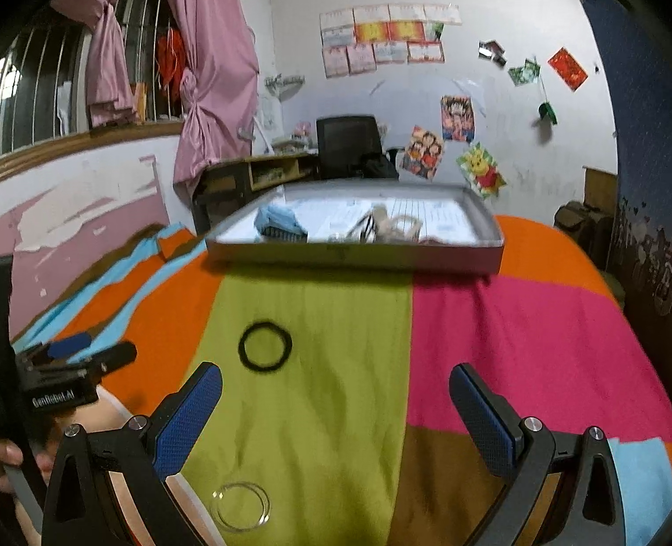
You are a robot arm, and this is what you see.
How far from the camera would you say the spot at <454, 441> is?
Roughly 0.150 m
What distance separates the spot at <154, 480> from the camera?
Roughly 0.039 m
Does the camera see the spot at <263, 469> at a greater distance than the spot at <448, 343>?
No
